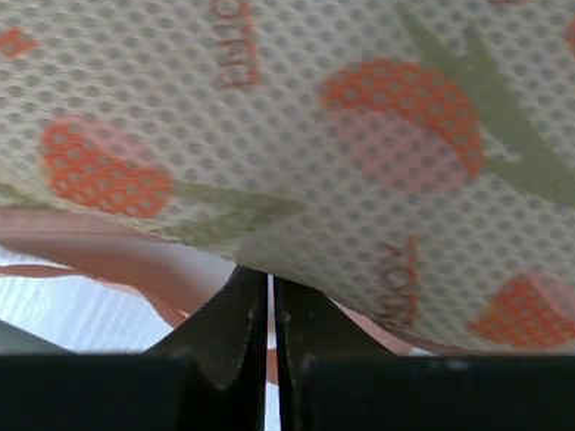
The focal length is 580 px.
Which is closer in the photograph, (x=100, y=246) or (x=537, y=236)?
(x=537, y=236)

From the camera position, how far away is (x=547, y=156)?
0.106m

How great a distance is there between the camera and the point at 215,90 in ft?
0.330

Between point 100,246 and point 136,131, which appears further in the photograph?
point 100,246

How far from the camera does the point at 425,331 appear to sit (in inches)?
4.41

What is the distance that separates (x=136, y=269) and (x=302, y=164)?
0.085 m

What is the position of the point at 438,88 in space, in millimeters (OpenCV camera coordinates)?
(27, -23, 103)

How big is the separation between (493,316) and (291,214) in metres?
0.044

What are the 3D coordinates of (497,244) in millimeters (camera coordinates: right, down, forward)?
(39, 5, 108)

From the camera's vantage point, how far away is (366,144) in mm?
103

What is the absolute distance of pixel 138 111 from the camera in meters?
0.101

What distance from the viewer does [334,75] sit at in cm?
10.2

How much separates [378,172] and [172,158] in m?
0.037

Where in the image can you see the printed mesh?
(280, 36)

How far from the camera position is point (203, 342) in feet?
0.277

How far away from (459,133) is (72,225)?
0.078m

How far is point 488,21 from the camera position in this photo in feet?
0.336
